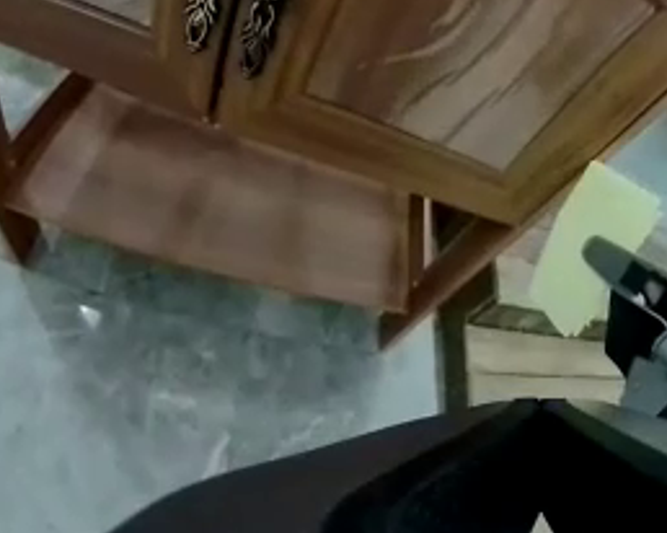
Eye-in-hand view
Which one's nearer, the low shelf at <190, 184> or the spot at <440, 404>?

That would be the low shelf at <190, 184>.

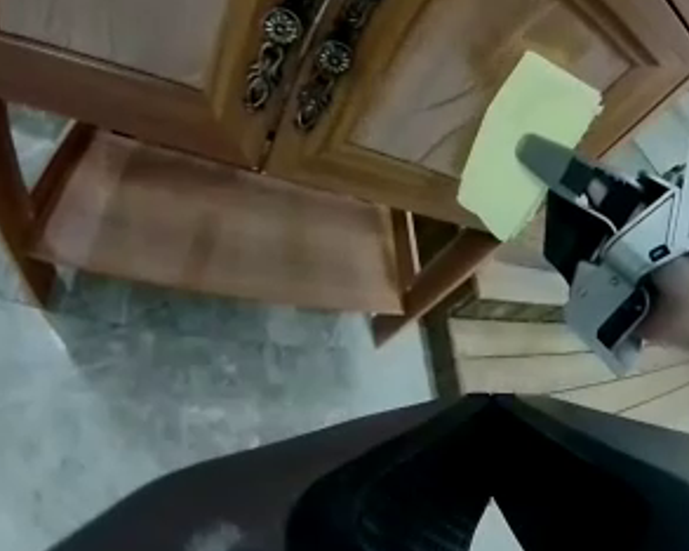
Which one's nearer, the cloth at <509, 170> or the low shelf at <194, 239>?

That would be the cloth.

